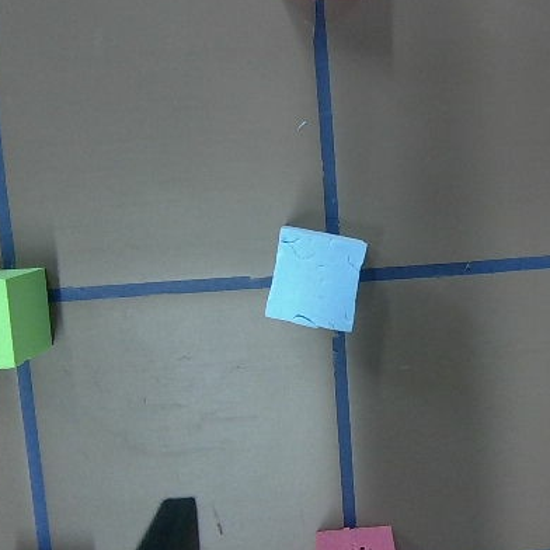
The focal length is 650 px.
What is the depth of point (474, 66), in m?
0.477
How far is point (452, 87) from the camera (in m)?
0.478
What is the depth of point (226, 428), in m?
0.504
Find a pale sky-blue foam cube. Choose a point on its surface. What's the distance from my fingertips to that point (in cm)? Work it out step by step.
Where the fingertips would meet: pixel (392, 508), depth ≈ 16.0 cm
Pale sky-blue foam cube: pixel (317, 264), depth ≈ 43.0 cm
Forward = object depth − fingertip depth = 43.0 − 16.0 = 27.0 cm
Right of the fingertips ≈ -2.8 cm
Down from the fingertips ≈ -6.4 cm
Straight-line distance = √(forward² + right² + down²) = √(27.0² + (-2.8)² + (-6.4)²) = 27.9 cm
